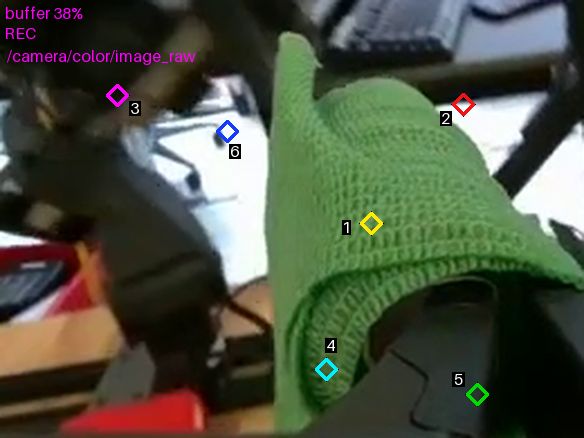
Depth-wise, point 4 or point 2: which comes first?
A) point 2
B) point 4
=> B
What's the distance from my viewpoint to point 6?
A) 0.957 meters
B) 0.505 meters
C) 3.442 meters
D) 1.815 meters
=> C
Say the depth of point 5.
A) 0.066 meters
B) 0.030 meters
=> A
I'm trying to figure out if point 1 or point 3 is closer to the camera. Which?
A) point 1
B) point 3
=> A
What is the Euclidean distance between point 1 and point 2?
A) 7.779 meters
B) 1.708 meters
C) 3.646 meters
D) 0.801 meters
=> D
